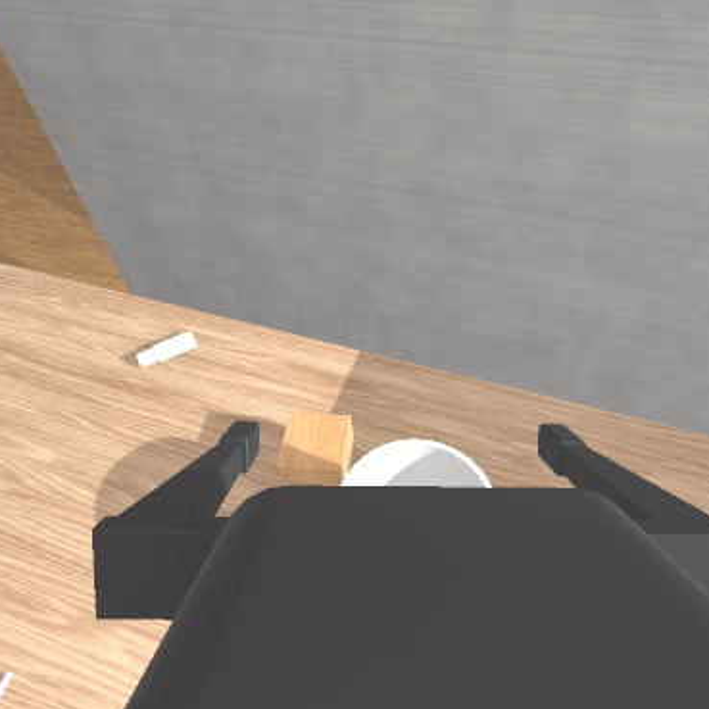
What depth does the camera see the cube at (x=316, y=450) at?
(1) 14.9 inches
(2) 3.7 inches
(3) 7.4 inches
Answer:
(1) 14.9 inches
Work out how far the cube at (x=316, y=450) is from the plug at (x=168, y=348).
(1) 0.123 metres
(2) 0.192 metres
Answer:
(2) 0.192 metres
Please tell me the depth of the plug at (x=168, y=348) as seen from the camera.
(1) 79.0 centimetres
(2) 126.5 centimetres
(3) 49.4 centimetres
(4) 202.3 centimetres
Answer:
(3) 49.4 centimetres
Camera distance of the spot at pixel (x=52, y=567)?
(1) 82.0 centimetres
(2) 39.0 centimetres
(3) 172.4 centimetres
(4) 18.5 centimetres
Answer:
(2) 39.0 centimetres
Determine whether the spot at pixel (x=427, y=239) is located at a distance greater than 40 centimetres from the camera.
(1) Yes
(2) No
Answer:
(1) Yes
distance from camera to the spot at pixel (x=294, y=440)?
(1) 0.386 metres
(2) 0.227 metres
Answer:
(1) 0.386 metres
